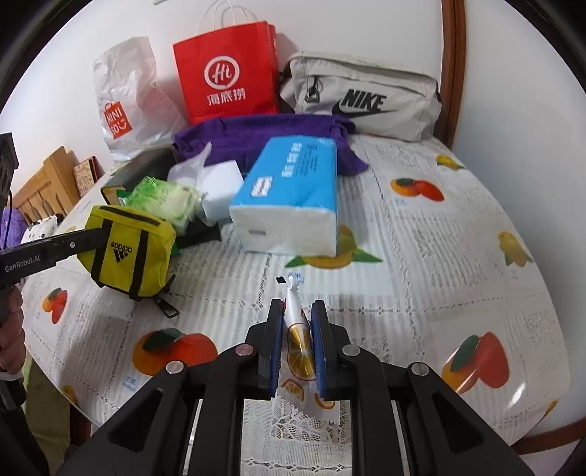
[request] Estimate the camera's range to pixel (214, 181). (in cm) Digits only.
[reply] 23.4
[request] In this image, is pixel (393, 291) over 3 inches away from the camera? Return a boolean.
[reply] True
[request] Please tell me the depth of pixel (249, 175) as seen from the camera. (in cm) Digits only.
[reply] 20.5
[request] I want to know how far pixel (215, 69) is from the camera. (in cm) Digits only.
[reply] 36.4
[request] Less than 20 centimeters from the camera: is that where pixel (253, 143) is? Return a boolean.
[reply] False
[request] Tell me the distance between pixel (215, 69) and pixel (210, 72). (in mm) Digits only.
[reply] 15
